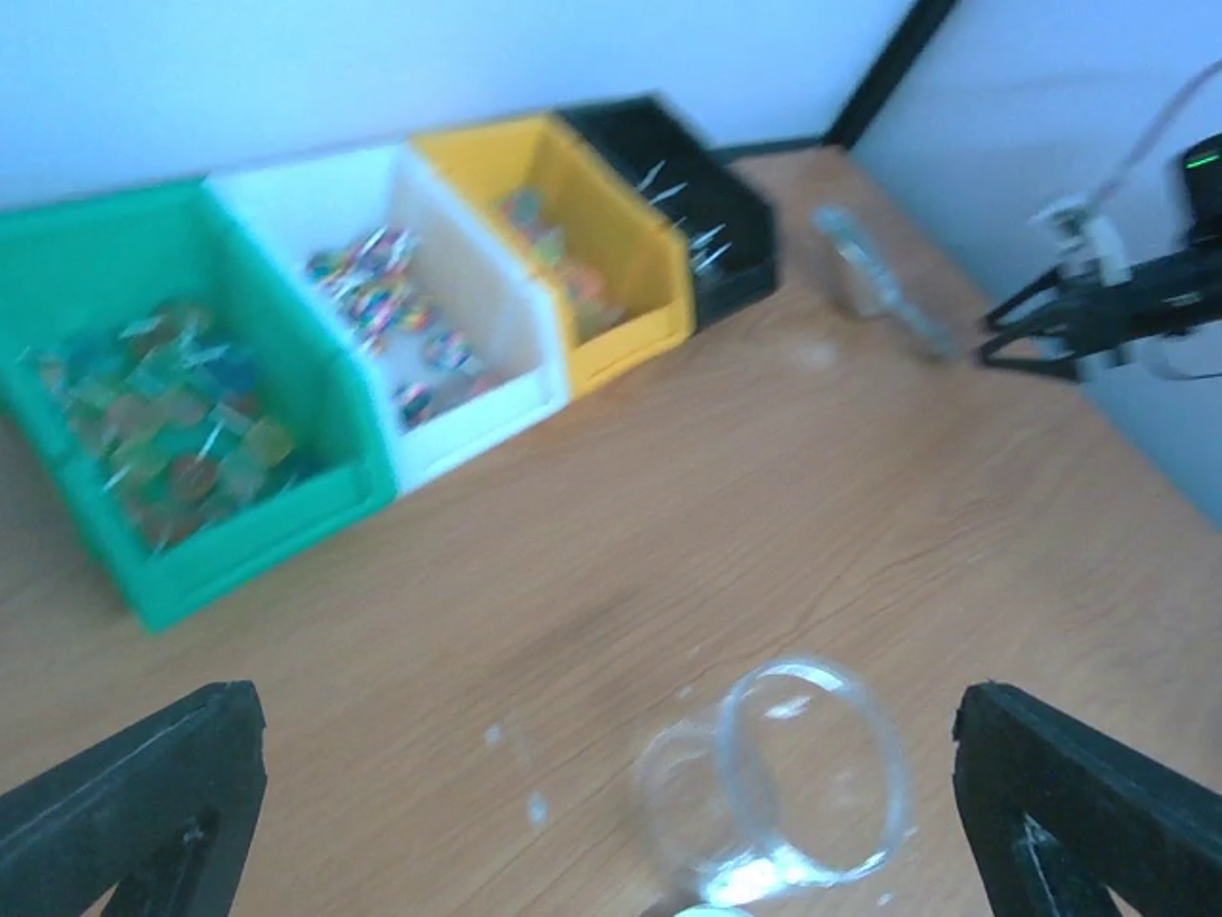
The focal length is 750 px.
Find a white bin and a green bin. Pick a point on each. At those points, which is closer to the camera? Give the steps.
White bin: at (302, 209), depth ~ 41.7 cm
Green bin: at (86, 266), depth ~ 34.9 cm
Compare the depths: 34.9 < 41.7
Answer: green bin
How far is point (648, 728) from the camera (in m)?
0.378
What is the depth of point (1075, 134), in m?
0.732
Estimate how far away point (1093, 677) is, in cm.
51.6
